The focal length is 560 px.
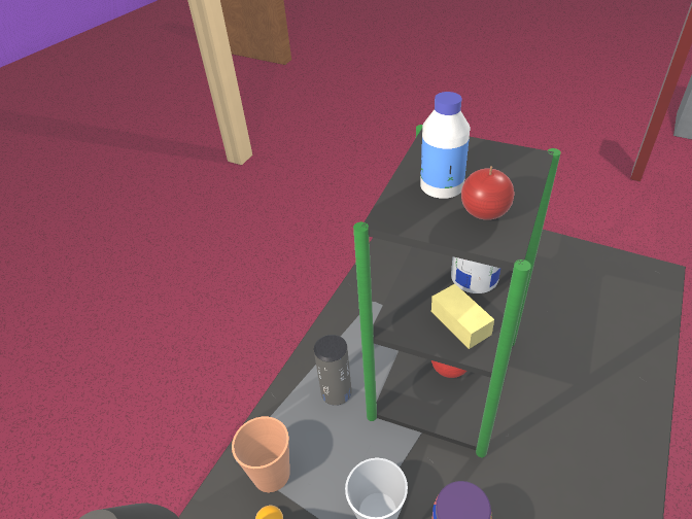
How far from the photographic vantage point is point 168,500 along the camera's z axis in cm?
155.5

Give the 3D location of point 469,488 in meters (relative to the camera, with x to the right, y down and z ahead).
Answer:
(0.165, 0.307, 0.738)

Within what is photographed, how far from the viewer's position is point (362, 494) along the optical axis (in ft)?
2.723

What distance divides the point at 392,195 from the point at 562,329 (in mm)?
550

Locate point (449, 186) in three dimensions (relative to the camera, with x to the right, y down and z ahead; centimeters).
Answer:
(12.5, -8.8, 66.7)

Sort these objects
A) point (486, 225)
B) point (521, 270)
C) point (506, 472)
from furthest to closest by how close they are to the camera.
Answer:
point (506, 472) → point (486, 225) → point (521, 270)

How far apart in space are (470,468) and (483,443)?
0.177 feet

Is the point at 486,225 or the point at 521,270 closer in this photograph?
the point at 521,270

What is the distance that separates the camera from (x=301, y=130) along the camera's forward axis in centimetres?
290.3

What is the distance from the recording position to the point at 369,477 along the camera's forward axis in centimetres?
81.7

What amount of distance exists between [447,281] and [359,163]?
6.141 feet

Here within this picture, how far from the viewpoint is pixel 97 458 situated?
1662 mm

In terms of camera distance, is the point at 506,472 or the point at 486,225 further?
the point at 506,472

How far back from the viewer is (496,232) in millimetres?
629

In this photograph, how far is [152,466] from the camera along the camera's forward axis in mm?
1629

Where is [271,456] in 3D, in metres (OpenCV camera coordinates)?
(-0.117, 0.311, 0.895)

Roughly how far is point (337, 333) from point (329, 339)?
18.3 cm

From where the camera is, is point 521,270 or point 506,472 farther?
point 506,472

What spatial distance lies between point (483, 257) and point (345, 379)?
1.317ft

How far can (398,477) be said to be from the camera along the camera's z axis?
792mm

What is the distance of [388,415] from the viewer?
3.038ft

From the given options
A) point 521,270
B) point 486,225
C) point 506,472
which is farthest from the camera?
point 506,472

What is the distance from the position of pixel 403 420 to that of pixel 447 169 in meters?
0.459
